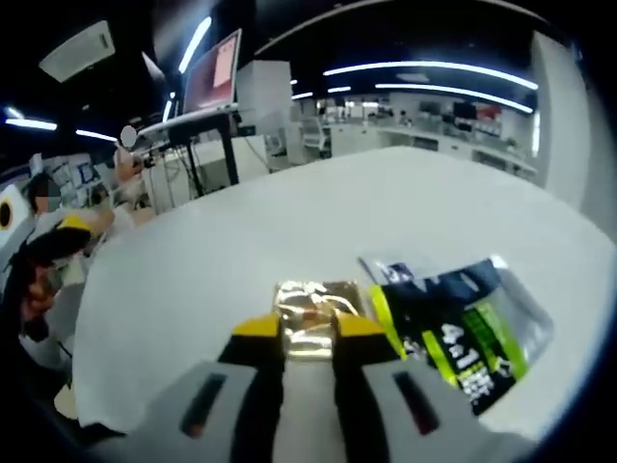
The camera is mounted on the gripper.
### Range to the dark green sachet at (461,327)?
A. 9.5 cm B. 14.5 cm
A. 9.5 cm

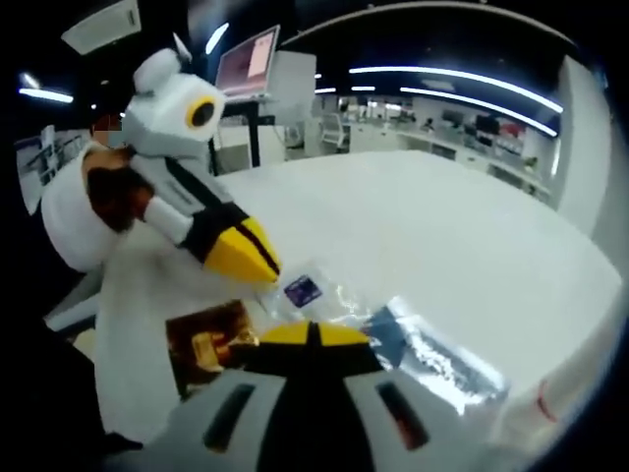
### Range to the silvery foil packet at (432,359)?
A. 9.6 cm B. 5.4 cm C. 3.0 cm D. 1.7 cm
A. 9.6 cm

